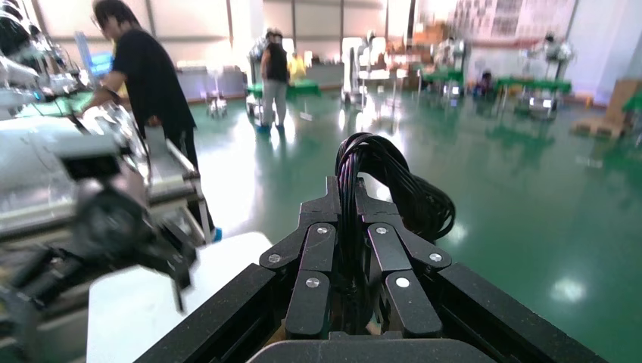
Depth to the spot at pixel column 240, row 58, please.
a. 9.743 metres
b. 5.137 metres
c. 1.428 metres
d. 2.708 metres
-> b
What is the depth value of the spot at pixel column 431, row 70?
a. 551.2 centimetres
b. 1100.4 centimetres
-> a
